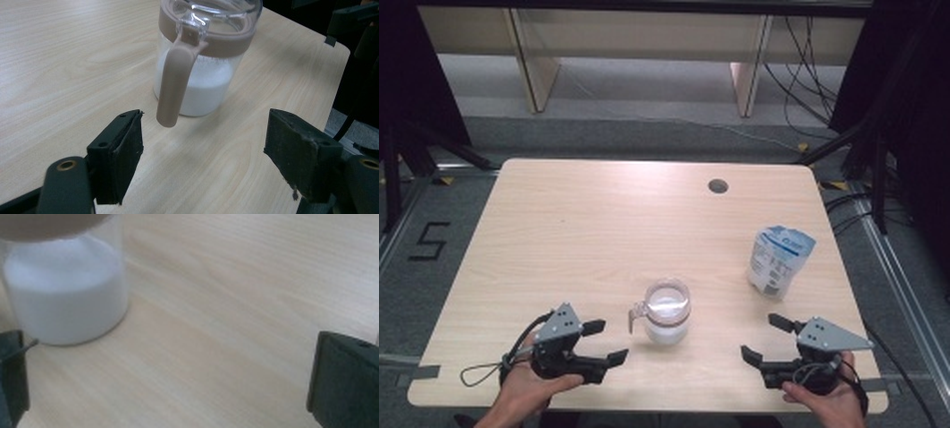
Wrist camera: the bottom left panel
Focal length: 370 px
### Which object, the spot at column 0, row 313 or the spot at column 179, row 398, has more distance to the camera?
the spot at column 0, row 313

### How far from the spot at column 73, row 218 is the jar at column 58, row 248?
about 18 mm

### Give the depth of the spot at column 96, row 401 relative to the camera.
about 194 mm

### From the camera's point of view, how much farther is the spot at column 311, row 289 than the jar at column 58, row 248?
about 92 mm

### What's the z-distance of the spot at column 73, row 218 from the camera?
about 173 mm

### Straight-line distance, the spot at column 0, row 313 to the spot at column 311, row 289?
about 220 mm

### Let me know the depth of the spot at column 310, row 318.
about 249 mm

